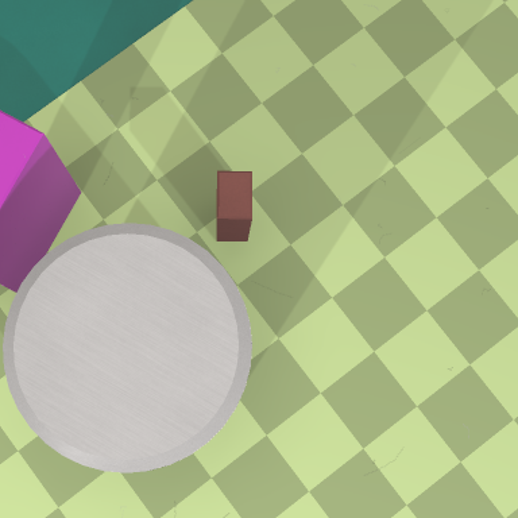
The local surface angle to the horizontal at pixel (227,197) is 0 deg.
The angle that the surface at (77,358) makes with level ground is 0 deg.
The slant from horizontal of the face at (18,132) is 0 deg.
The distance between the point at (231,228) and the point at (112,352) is 10 cm.
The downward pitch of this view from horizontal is 81 deg.
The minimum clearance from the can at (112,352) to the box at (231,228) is 2 cm.
